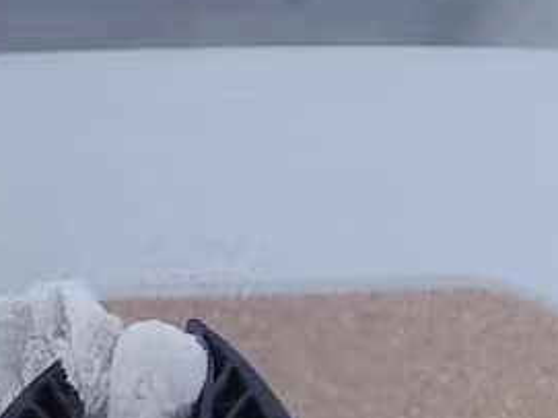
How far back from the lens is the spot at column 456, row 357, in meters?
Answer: approximately 0.224 meters
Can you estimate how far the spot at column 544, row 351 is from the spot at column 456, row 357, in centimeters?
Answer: approximately 2.0 centimeters
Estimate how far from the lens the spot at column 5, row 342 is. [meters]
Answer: approximately 0.201 meters
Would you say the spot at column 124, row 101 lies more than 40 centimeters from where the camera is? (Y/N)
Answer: N
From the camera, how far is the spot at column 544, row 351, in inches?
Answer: approximately 8.9 inches
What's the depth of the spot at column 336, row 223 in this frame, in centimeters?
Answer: approximately 23.4 centimeters
